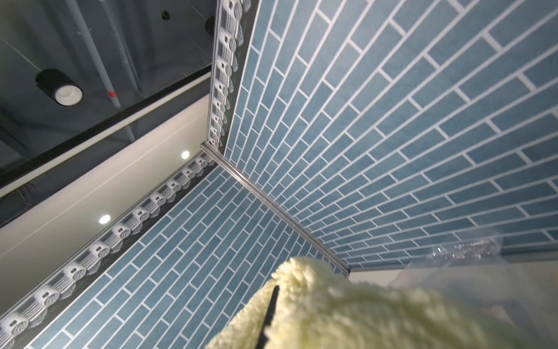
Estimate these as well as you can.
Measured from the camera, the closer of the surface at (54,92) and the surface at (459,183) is the surface at (459,183).
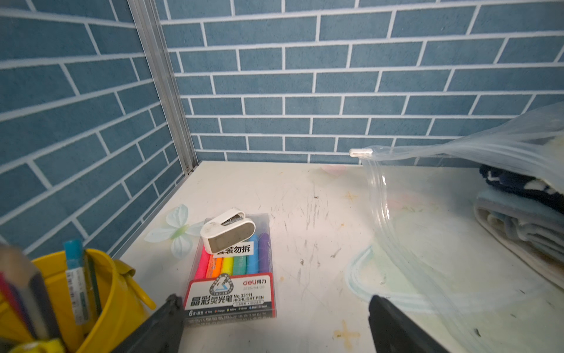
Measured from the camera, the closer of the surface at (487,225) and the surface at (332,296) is the surface at (332,296).
